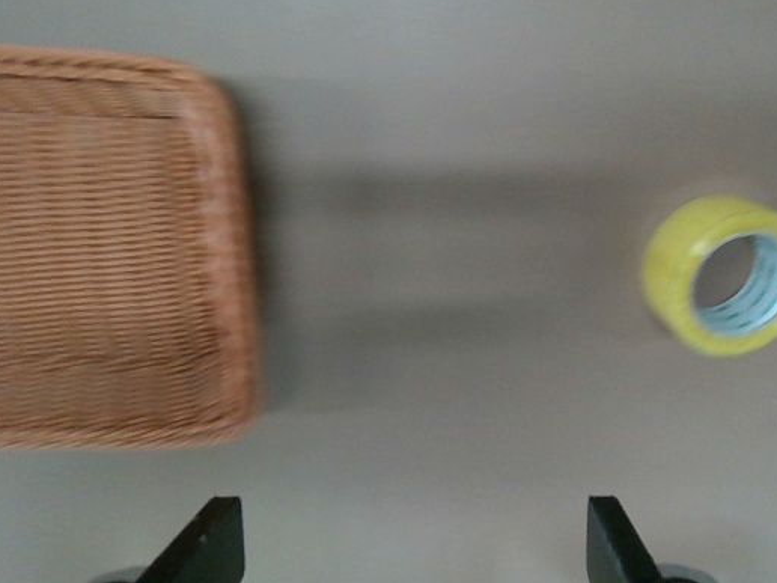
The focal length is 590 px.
Pulling the tape located at <731, 276> to centre it in the picture: is the trailing edge its left or right side?
Answer: right
Splitting the photo into two halves along a vertical line through the gripper, is the tape located at <731, 276> missing from the right or left part?
Answer: left
